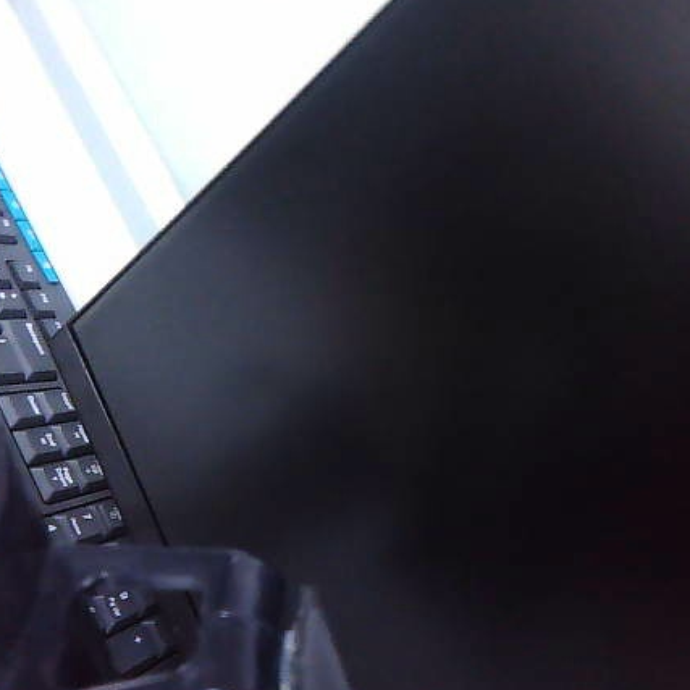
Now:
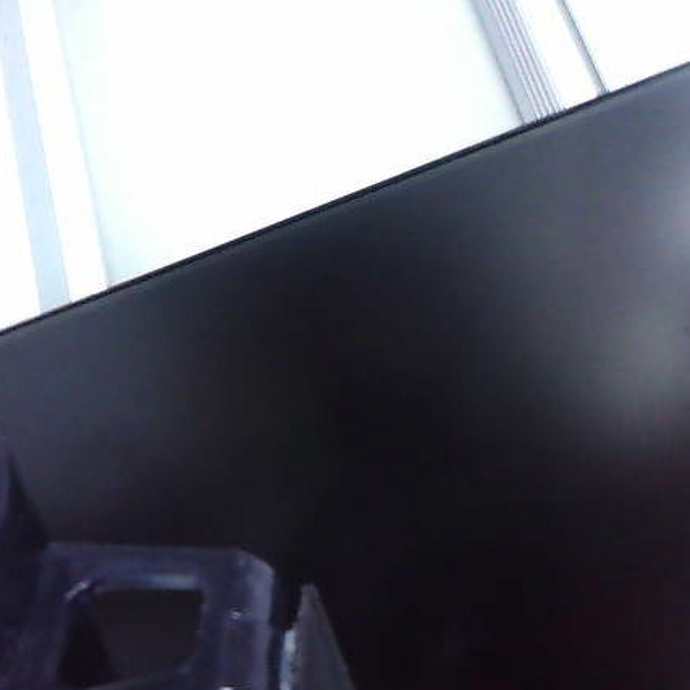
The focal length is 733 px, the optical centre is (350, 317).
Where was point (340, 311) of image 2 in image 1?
[388, 152]
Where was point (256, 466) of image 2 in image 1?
[355, 337]
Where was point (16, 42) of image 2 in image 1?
[42, 30]
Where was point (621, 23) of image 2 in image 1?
out of view
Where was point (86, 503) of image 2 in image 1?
[217, 421]
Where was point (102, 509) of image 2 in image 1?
[233, 423]
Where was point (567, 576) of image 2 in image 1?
out of view
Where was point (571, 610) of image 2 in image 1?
out of view
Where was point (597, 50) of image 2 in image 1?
out of view
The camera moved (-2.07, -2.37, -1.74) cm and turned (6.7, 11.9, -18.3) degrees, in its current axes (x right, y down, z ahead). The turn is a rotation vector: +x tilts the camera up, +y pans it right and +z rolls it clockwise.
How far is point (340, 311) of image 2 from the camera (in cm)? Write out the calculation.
Same point in image 1: (388, 152)
Lens distortion: small
Corrected for the turn = (388, 152) rotated by (-6.7, -11.9, 18.3) degrees = (274, 234)
Disparity in y = 234 - 311 = -77 px
Pixels from centre = 234 - 317 = -83 px
Depth = (focal length * move down - pixels from centre * move ahead) / disparity = (733 * (-2.37) - (-83) * (-1.74)) / (-77) = (-1737.21 - 144.42) / (-77) = -1881.63 / (-77) = 24.4 cm
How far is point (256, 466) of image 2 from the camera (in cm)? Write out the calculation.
Same point in image 1: (355, 337)
Lens distortion: small
Corrected for the turn = (355, 337) rotated by (-6.7, -11.9, 18.3) degrees = (182, 399)
Disparity in x = 182 - 256 = -74 px
Pixels from centre = 182 - 350 = -168 px
Depth = (focal length * move right - pixels from centre * move ahead) / disparity = (733 * (-2.07) - (-168) * (-1.74)) / (-74) = (-1517.31 - 292.32) / (-74) = -1809.63 / (-74) = 24.5 cm
